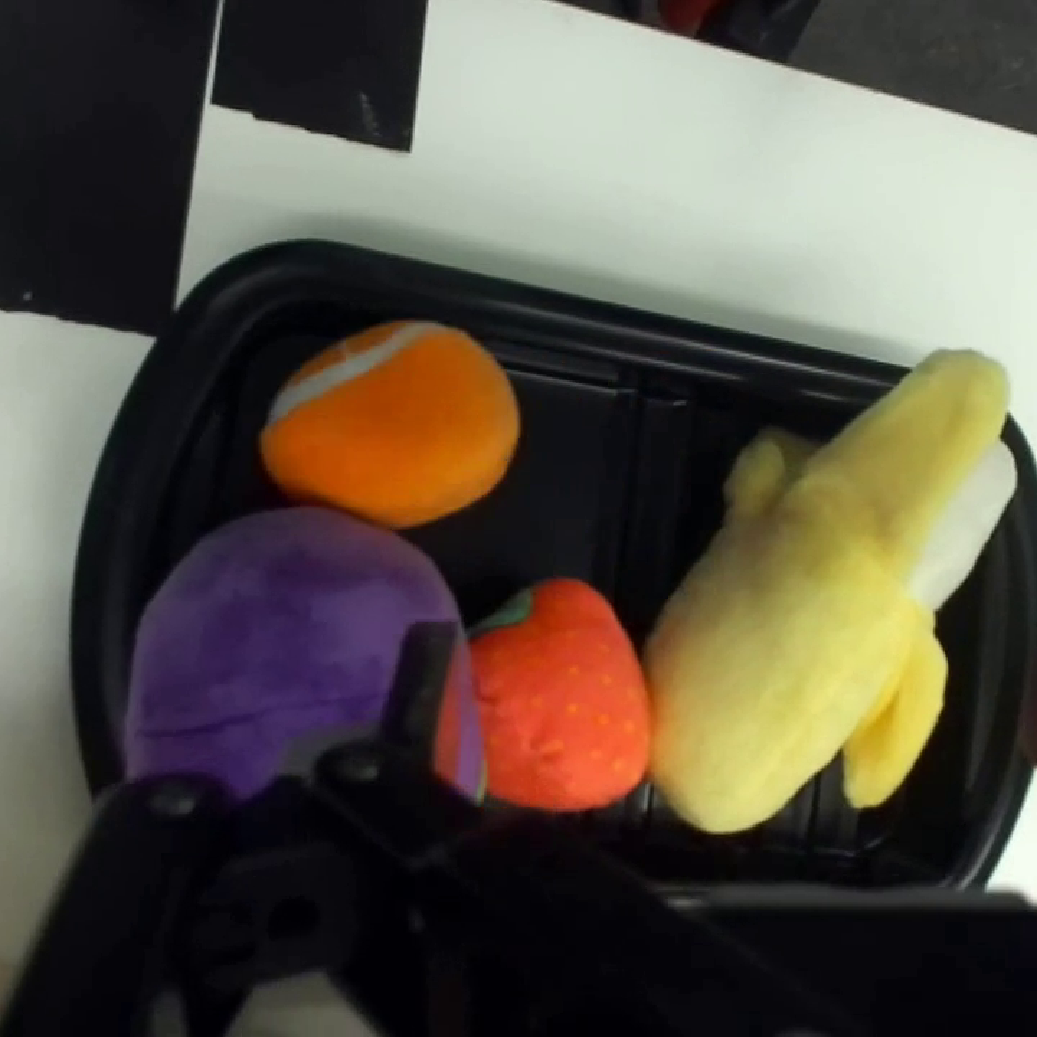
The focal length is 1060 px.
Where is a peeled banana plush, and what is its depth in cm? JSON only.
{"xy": [777, 647], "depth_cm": 23.8}
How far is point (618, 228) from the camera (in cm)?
29.2
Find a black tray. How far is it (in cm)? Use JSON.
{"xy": [615, 339], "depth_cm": 26.3}
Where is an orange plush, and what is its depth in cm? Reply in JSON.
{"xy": [392, 431], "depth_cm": 22.1}
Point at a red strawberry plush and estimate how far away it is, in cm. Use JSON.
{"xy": [560, 706], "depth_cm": 23.0}
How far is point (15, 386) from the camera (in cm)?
24.4
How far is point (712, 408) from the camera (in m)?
0.292
